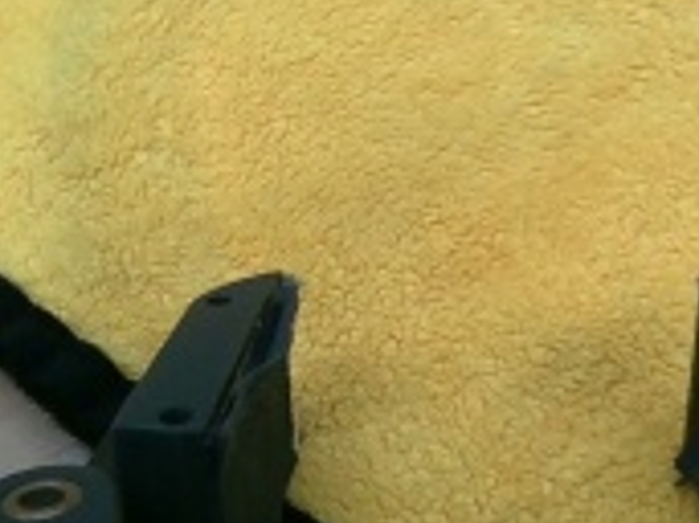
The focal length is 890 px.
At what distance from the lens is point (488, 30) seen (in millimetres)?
146

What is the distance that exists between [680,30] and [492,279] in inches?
2.31

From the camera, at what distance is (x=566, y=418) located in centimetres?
11.1

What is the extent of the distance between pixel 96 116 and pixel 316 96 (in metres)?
0.034

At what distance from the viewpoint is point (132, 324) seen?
0.121 metres

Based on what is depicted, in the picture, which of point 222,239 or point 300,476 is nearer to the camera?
point 300,476

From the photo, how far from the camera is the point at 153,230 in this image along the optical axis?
132 mm

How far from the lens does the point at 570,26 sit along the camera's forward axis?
0.147m

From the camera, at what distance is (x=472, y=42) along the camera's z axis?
14.4 cm

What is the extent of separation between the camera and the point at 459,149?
138mm

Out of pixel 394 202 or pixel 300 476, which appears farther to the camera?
pixel 394 202

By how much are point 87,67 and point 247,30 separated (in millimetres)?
26

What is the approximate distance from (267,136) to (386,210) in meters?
0.023

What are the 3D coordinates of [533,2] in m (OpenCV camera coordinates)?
(0.031, -0.043, 0.151)

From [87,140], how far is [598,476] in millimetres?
91

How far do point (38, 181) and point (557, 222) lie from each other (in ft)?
0.254

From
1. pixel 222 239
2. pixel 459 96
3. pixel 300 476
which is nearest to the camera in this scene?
pixel 300 476

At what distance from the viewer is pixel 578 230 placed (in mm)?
123

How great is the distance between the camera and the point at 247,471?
0.074 m

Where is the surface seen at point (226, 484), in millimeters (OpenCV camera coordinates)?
(-9, 17, 67)

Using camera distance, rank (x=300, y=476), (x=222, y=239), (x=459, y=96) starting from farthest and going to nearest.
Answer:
1. (x=459, y=96)
2. (x=222, y=239)
3. (x=300, y=476)

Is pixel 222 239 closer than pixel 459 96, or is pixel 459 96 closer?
pixel 222 239

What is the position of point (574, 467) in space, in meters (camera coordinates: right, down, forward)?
(0.026, 0.024, 0.101)
